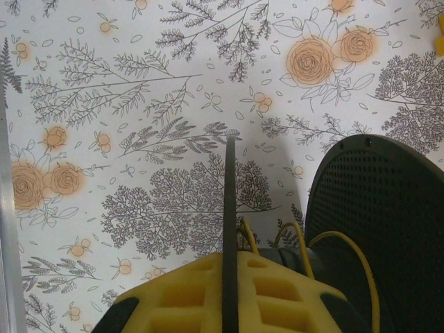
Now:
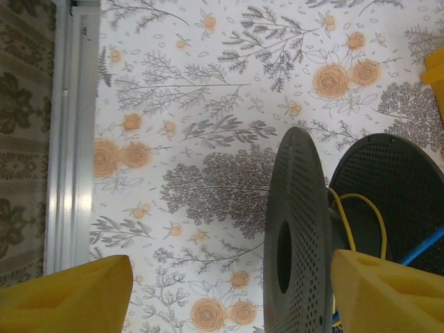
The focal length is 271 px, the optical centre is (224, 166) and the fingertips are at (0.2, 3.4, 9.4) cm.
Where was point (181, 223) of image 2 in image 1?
[131, 258]
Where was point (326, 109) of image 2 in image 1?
[305, 100]
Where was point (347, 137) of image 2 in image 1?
[335, 135]
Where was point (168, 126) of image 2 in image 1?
[102, 139]
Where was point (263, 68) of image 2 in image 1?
[218, 50]
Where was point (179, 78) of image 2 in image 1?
[108, 73]
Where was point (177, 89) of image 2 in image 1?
[108, 89]
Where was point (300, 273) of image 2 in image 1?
out of view
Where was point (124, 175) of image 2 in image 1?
[54, 205]
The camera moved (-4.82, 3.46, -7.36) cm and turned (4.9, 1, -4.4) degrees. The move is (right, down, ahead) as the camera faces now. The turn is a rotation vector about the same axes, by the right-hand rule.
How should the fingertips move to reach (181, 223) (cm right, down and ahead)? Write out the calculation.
Match in image 1: (131, 258)
Lens distortion: small
Corrected for the turn = (131, 258) rotated by (-4.9, -1, 4.4) degrees = (115, 277)
Shift in x = 115 − 181 = -66 px
Pixels from centre = 115 − 224 = -109 px
Depth = (focal length × move right − pixels from centre × move ahead) / shift = (271 × (-4.82) − (-109) × (-7.36)) / (-66) = (-1306.22 − 802.24) / (-66) = -2108.46 / (-66) = 31.9 cm
Right of the camera = (x − centre x) × depth / focal length = (181 − 224) × 31.9 / 271 = -5.1 cm
Down from the camera = (y − centre y) × depth / focal length = (223 − 166) × 31.9 / 271 = 6.7 cm
From the fingertips = (right, down, depth) − fingertips = (-5.1, 6.7, 31.9) − (0.2, 3.4, 9.4) = (-5.3, 3.3, 22.5) cm
Between the fingers? no
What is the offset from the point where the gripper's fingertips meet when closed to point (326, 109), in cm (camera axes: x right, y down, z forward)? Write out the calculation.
Match in image 1: (305, 100)
Lens distortion: small
Corrected for the turn = (305, 100) rotated by (-4.9, -1, 4.4) degrees = (302, 130)
Shift in x = 302 − 326 = -24 px
Pixels from centre = 302 − 224 = 78 px
Depth = (focal length × move right − pixels from centre × move ahead) / shift = (271 × (-4.82) − 78 × (-7.36)) / (-24) = (-1306.22 − (-574.08)) / (-24) = -732.14 / (-24) = 30.5 cm
Right of the camera = (x − centre x) × depth / focal length = (326 − 224) × 30.5 / 271 = 11.5 cm
Down from the camera = (y − centre y) × depth / focal length = (109 − 166) × 30.5 / 271 = -6.4 cm
From the fingertips = (right, down, depth) − fingertips = (11.5, -6.4, 30.5) − (0.2, 3.4, 9.4) = (11.3, -9.8, 21.1) cm
Between the fingers? no
